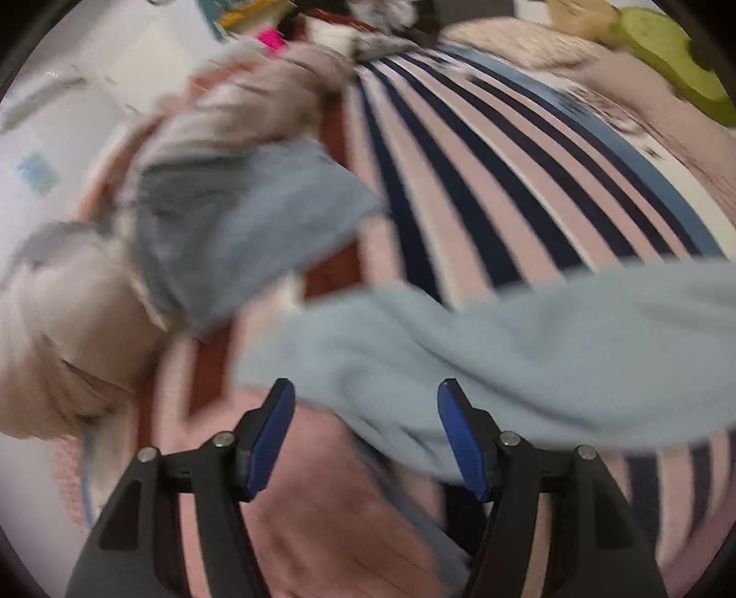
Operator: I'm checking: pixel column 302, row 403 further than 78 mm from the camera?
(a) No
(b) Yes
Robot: b
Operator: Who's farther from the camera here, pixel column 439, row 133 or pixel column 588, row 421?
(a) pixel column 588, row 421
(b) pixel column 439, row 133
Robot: b
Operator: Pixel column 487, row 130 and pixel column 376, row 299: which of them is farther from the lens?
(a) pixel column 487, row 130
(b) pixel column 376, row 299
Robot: a
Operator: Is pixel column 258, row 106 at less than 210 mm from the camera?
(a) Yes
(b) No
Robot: b
